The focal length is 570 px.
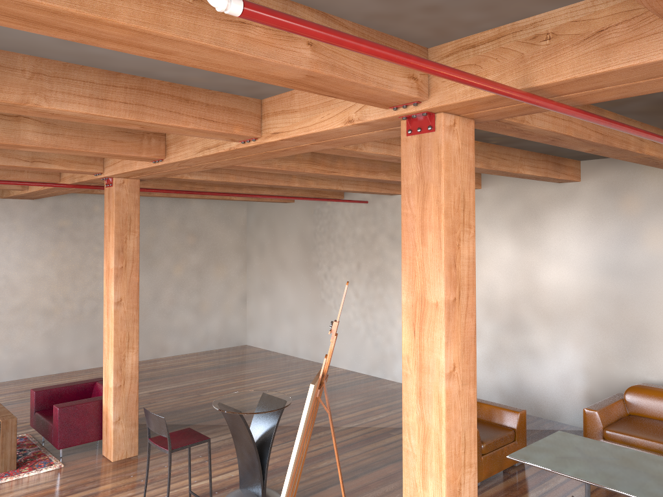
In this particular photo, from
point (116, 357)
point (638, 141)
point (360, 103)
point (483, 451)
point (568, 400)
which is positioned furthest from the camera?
point (568, 400)

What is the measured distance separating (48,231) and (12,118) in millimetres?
6512

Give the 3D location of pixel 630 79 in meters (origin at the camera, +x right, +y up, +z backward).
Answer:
(1.24, 0.59, -2.39)

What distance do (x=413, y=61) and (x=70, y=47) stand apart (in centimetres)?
188

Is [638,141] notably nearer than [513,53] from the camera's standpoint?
No

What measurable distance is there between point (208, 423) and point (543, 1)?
6.69 meters

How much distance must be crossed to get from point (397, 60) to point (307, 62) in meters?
0.58

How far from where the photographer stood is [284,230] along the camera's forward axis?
11.9 meters

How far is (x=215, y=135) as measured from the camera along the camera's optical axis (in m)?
3.92

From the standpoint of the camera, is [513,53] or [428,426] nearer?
[513,53]

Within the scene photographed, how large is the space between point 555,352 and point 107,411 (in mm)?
5559

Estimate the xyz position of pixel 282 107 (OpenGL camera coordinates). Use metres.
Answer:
(-0.33, 0.76, -3.83)

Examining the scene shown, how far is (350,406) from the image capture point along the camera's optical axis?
822cm

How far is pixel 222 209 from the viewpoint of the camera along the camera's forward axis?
12538mm

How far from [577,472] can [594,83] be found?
341 centimetres

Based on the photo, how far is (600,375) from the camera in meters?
7.10

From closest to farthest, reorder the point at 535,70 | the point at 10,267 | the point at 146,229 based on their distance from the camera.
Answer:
the point at 535,70 → the point at 10,267 → the point at 146,229

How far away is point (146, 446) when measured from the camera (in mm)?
6642

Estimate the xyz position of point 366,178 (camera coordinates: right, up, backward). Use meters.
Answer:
(0.42, 0.52, -6.90)

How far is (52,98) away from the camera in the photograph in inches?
122

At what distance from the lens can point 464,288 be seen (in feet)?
10.1

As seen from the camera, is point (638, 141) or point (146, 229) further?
point (146, 229)

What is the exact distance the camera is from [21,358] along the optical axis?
387 inches
